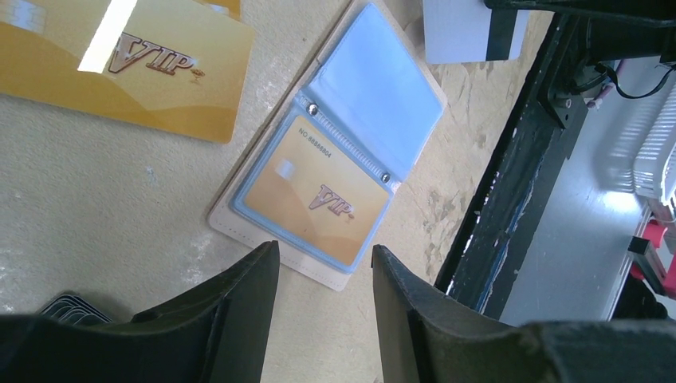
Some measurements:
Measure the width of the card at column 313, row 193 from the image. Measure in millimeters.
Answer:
55
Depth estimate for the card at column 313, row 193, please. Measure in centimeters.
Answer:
19.2
